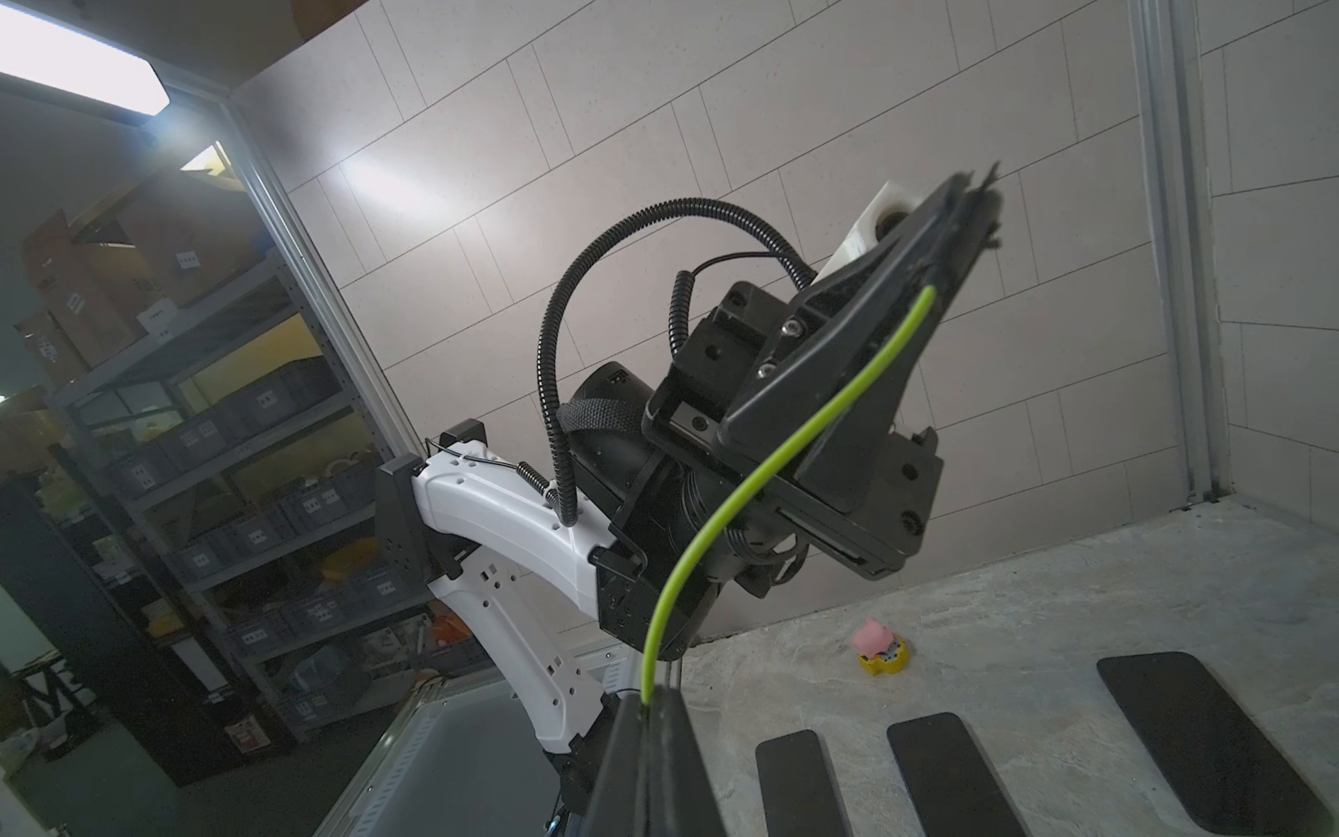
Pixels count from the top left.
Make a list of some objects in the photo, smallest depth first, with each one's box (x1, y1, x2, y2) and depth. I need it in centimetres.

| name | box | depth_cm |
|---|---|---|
| black smartphone | [887, 713, 1026, 837] | 41.6 |
| black smartphone | [755, 730, 849, 837] | 47.1 |
| pink and yellow toy | [852, 618, 909, 674] | 55.9 |

